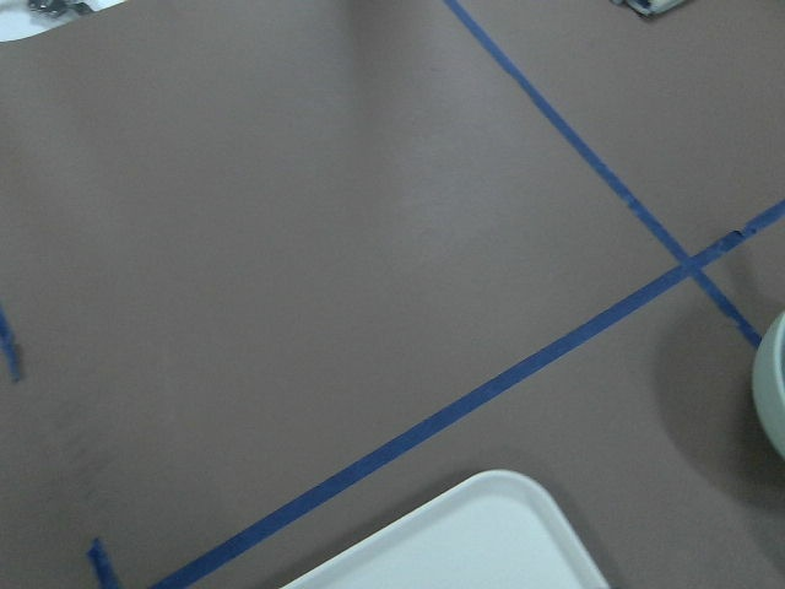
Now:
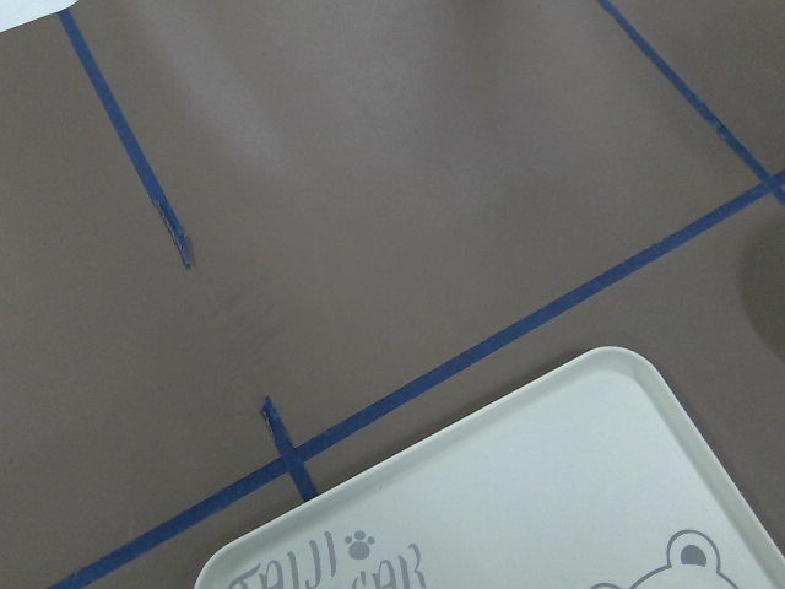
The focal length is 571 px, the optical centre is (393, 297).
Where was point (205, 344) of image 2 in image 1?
[28, 475]
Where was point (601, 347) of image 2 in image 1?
[487, 472]
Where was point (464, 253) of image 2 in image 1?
[338, 356]
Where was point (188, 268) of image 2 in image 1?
[15, 382]
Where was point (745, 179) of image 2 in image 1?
[660, 262]
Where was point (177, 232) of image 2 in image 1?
[9, 339]
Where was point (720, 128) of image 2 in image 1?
[634, 203]
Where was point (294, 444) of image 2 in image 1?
out of view
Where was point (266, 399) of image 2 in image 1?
[95, 541]
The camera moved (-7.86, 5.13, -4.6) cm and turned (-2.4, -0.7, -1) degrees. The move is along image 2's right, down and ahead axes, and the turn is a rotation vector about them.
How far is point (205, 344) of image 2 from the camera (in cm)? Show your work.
In image 1: (28, 475)
Lens distortion: small
With the camera's turn undone = (28, 475) rotated by (2.4, 0.7, 1) degrees = (39, 442)
Parallax in x = 39 - 205 = -166 px
Pixels from centre = 39 - 393 = -354 px
Depth = (focal length × move right - pixels from centre × move ahead) / parallax = (571 × (-7.86) - (-354) × (-4.6)) / (-166) = (-4488.06 - 1628.4) / (-166) = -6116.46 / (-166) = 36.8 cm
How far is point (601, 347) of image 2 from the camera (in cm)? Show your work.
In image 1: (487, 472)
Lens distortion: small
With the camera's turn undone = (487, 472) rotated by (2.4, 0.7, 1) degrees = (490, 448)
Parallax in x = 490 - 601 = -111 px
Pixels from centre = 490 - 393 = 97 px
Depth = (focal length × move right - pixels from centre × move ahead) / parallax = (571 × (-7.86) - 97 × (-4.6)) / (-111) = (-4488.06 - (-446.2)) / (-111) = -4041.86 / (-111) = 36.4 cm
